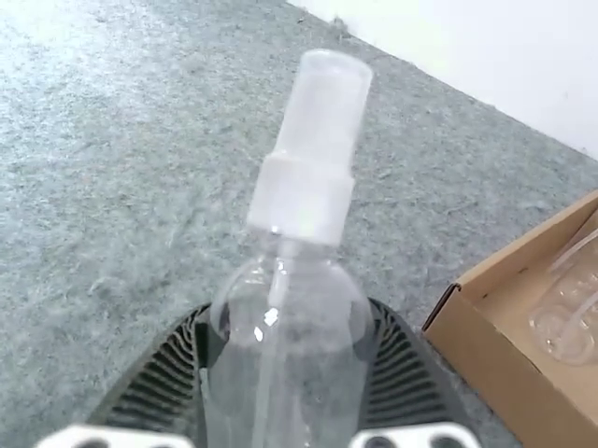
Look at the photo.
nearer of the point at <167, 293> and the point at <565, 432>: point at <565, 432>
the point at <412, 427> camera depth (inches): 3.1
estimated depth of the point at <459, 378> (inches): 8.9
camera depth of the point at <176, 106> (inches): 13.3
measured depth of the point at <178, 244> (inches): 10.0
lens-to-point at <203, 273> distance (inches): 9.6
